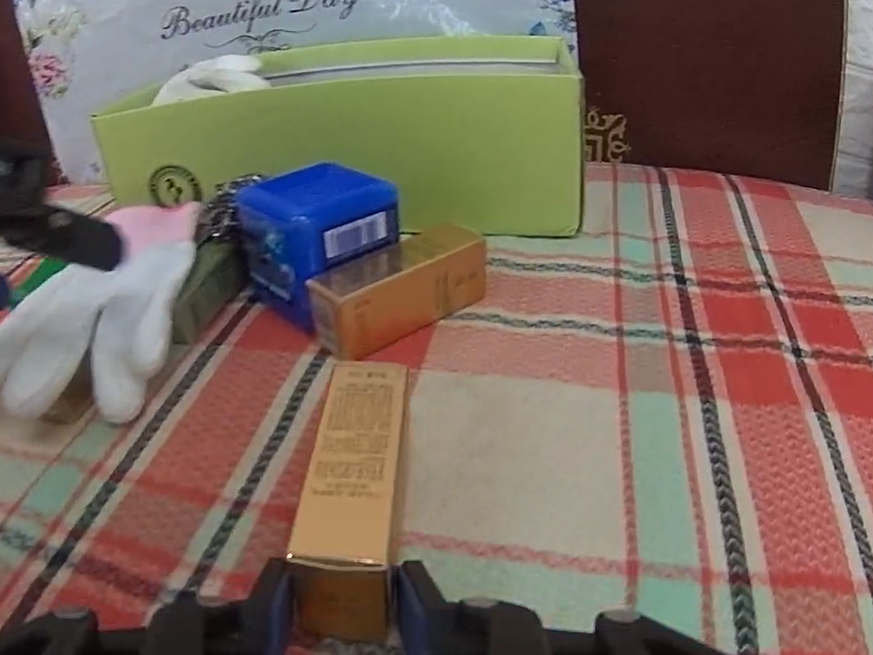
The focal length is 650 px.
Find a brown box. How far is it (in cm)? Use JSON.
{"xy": [347, 511], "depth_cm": 14.0}
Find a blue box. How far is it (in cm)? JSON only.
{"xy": [308, 221], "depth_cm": 24.5}
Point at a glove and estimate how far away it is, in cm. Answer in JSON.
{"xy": [111, 318], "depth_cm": 25.9}
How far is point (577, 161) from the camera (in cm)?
28.7
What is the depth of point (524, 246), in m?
0.317
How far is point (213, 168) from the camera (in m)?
0.341
